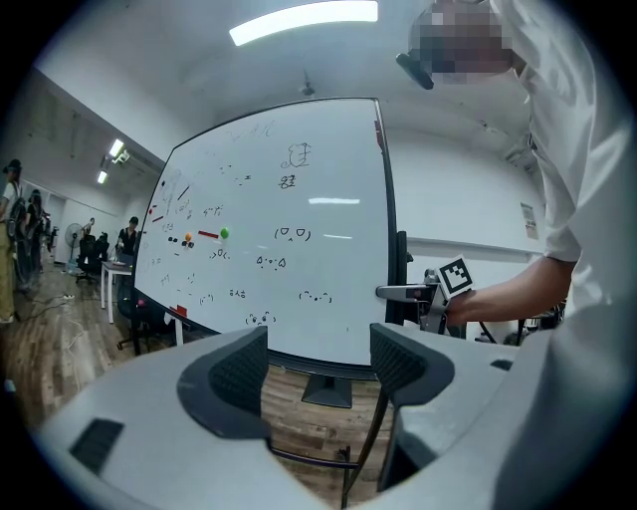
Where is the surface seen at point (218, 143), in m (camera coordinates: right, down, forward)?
(-0.473, -0.508, 0.525)

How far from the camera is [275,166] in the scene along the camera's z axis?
0.433 m

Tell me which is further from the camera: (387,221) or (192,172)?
(192,172)

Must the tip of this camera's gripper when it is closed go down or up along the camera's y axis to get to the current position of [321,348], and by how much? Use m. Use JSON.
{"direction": "down", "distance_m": 0.171}

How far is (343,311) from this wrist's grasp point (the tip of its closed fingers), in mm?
238

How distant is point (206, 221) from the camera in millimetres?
449

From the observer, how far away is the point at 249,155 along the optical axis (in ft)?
1.528

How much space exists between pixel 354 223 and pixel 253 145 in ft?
1.611

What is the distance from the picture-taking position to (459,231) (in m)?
1.380

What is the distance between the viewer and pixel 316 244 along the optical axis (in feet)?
1.208

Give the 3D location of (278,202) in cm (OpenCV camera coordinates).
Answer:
(-12.1, -14.5, 40.7)

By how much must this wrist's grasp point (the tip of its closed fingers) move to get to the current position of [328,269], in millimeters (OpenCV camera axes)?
(11, -16, 243)

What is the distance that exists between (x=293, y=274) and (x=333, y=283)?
0.336ft

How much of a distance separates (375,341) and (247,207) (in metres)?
0.470

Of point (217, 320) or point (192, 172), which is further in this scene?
point (192, 172)

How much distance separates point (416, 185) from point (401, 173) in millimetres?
234

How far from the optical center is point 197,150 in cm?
55.7

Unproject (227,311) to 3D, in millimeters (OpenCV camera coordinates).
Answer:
(-270, 167, 380)

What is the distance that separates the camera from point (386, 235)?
34.3 cm

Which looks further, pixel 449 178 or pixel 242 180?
pixel 449 178

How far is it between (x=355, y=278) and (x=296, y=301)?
0.501ft

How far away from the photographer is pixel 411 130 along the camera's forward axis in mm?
1669

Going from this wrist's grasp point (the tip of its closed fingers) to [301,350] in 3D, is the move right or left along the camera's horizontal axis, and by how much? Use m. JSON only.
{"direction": "left", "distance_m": 0.056}

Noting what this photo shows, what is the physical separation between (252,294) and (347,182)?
395mm

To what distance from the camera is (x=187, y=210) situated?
483mm

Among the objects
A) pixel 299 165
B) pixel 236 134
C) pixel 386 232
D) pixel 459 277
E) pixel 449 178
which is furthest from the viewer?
pixel 449 178

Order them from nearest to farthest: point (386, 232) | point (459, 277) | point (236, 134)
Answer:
point (459, 277) → point (386, 232) → point (236, 134)
